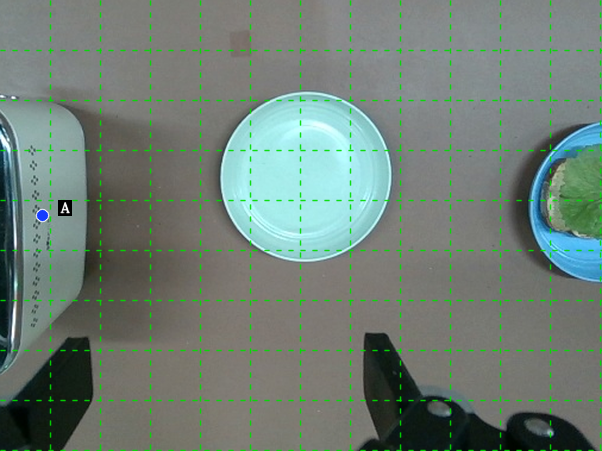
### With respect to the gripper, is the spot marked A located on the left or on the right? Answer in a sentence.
From the hand's current position, the spot marked A is to the left.

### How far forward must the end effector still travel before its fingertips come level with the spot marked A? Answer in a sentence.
Looking down the gripper's axis, the fingertips are behind the spot marked A by 25.5 cm.

